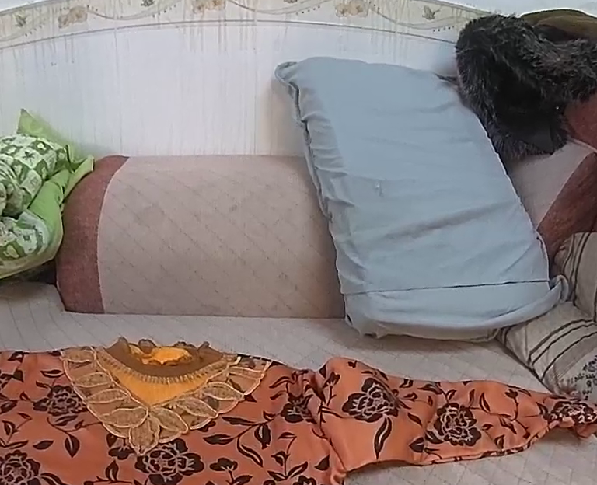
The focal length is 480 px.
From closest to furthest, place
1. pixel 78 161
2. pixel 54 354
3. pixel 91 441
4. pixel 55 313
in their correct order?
1. pixel 91 441
2. pixel 54 354
3. pixel 55 313
4. pixel 78 161

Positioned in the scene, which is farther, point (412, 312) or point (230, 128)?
point (230, 128)

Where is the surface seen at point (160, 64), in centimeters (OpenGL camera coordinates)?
(-27.3, 38.8, -93.0)

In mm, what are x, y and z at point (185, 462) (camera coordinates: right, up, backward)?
(-112, -220, -431)

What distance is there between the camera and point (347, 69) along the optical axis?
862mm

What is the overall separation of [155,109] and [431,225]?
0.616m

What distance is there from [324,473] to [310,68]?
70.4cm

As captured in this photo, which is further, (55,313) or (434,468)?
(55,313)

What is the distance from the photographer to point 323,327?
0.731 metres

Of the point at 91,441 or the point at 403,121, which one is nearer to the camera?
the point at 91,441

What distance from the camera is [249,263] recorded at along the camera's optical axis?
755 millimetres

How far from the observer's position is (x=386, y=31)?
0.935 m

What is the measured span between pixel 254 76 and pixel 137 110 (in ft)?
0.844

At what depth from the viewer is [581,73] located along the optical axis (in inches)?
28.25

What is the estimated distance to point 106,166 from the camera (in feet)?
2.867

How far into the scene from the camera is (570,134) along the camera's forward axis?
31.40 inches

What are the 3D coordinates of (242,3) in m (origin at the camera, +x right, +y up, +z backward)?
(-0.095, 0.507, -0.901)

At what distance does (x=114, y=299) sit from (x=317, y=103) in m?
0.478

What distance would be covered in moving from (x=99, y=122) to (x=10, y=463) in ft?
2.521

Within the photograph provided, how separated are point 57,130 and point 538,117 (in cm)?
100.0

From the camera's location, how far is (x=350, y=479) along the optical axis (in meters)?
0.433

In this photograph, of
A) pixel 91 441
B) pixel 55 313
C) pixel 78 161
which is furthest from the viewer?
pixel 78 161

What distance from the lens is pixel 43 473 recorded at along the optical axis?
1.247 feet
